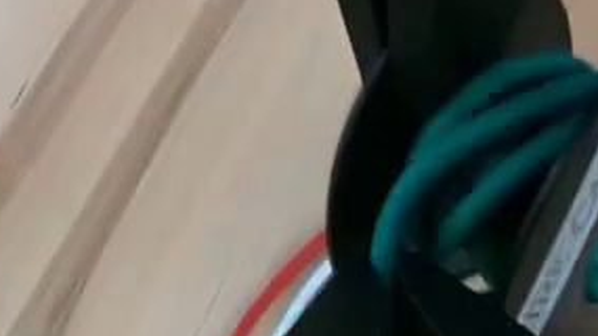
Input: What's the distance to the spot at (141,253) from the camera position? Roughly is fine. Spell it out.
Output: nine inches
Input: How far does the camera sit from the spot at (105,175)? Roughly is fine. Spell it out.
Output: ten inches
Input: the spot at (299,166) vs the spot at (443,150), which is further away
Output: the spot at (299,166)
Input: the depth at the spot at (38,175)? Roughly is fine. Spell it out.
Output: ten inches
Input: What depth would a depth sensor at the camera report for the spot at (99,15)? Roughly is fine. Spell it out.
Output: eleven inches
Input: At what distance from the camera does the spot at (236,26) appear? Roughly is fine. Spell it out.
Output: eleven inches
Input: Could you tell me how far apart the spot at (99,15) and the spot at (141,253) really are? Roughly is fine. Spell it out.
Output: four inches
